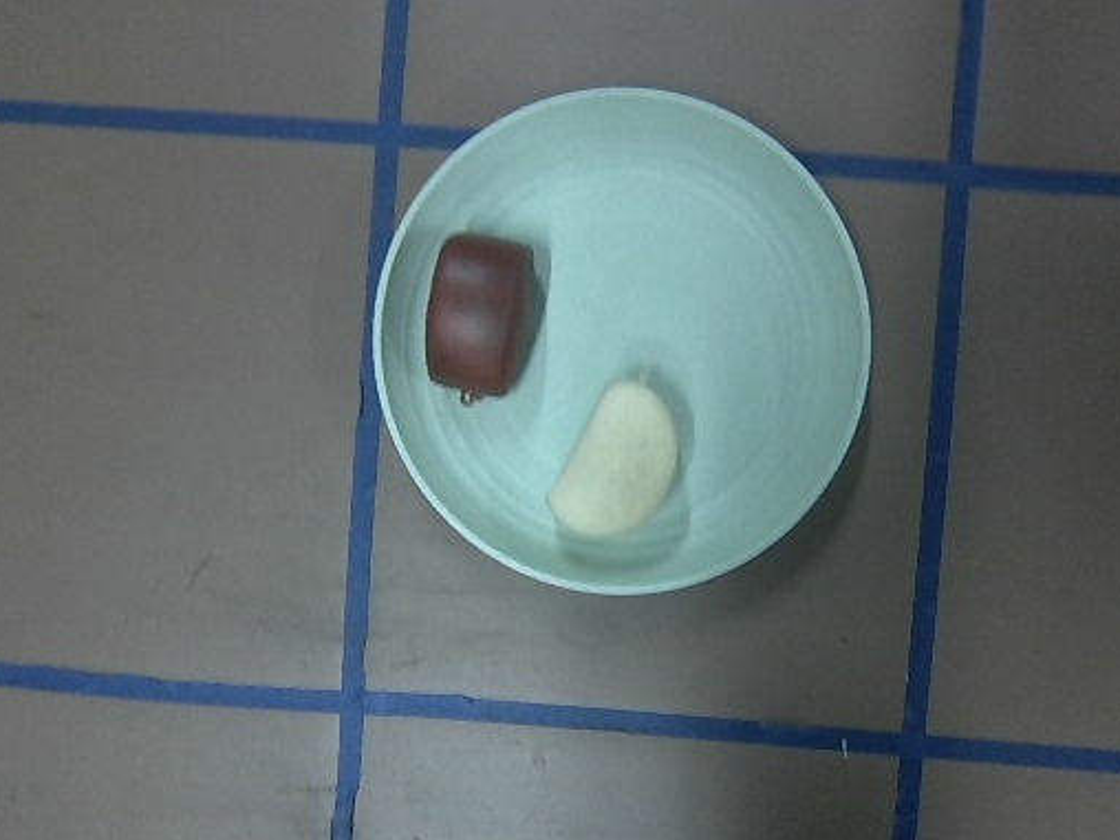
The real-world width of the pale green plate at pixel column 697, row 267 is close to 7.8 inches.
